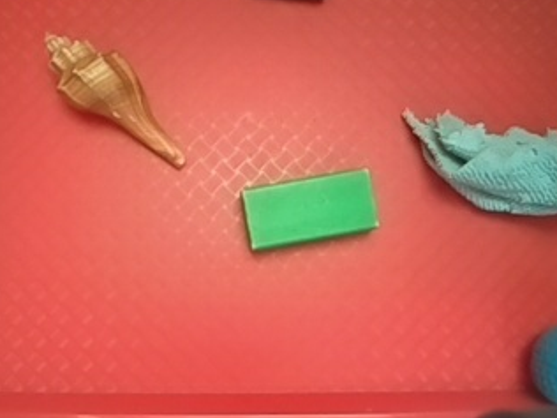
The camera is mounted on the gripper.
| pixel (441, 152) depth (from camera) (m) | 0.29 |
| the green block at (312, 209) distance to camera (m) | 0.28 |
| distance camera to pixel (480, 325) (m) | 0.29 |
